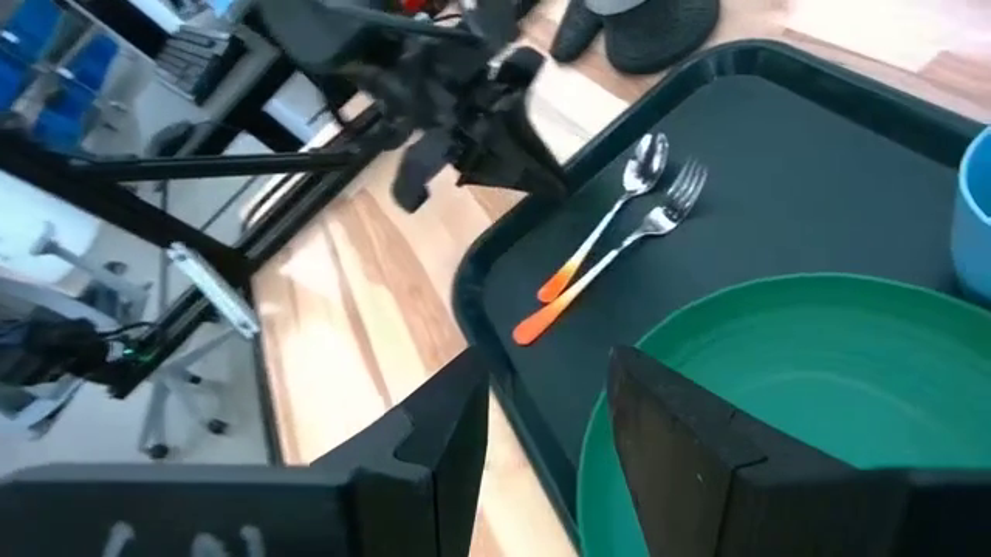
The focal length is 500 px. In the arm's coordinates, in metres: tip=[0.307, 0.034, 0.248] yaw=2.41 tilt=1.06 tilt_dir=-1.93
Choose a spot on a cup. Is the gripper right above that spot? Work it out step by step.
Cup: at (968, 269)
Going straight down, the gripper lands at: (767, 522)
Gap right in the picture ≈ 0.135 m
Gap up in the picture ≈ 0.105 m
Picture right, in the arm's axes = (cos(yaw), sin(yaw)) = (cos(2.41), sin(2.41)) = (-0.744, 0.668)
Picture up, in the arm's axes = (-sin(yaw), cos(yaw)) = (-0.668, -0.744)
Move = gap right × picture right + gap up × picture up = 0.135 × (-0.744, 0.668) + 0.105 × (-0.668, -0.744) = (-0.171, 0.012) m
New position = tip + move = (0.307, 0.034) + (-0.171, 0.012) = (0.136, 0.046) m
Distance to move = √((-0.171)² + 0.012²) = 0.171 m
Lined up (within 0.02 m)? 0.171 ≥ 0.02, so no
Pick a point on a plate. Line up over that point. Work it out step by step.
Plate: at (844, 355)
Going straight down, the gripper lands at: (767, 522)
Gap right in the picture ≈ 0.070 m
Gap up in the picture ≈ 0.085 m
Picture right, in the arm's axes = (cos(yaw), sin(yaw)) = (cos(2.41), sin(2.41)) = (-0.744, 0.668)
Picture up, in the arm's axes = (-sin(yaw), cos(yaw)) = (-0.668, -0.744)
Move = gap right × picture right + gap up × picture up = 0.070 × (-0.744, 0.668) + 0.085 × (-0.668, -0.744) = (-0.109, -0.016) m
New position = tip + move = (0.307, 0.034) + (-0.109, -0.016) = (0.198, 0.018) m
Distance to move = √((-0.109)² + (-0.016)²) = 0.110 m
Lined up to begin with (within 0.02 m)? 0.110 ≥ 0.02, so no
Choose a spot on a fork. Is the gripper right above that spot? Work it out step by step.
Fork: at (669, 214)
Going straight down, the gripper lands at: (767, 522)
Gap right in the picture ≈ -0.011 m
Gap up in the picture ≈ 0.240 m
Picture right, in the arm's axes = (cos(yaw), sin(yaw)) = (cos(2.41), sin(2.41)) = (-0.744, 0.668)
Picture up, in the arm's axes = (-sin(yaw), cos(yaw)) = (-0.668, -0.744)
Move = gap right × picture right + gap up × picture up = -0.011 × (-0.744, 0.668) + 0.240 × (-0.668, -0.744) = (-0.152, -0.186) m
New position = tip + move = (0.307, 0.034) + (-0.152, -0.186) = (0.155, -0.152) m
Distance to move = √((-0.152)² + (-0.186)²) = 0.240 m
Lined up (within 0.02 m)? 0.240 ≥ 0.02, so no
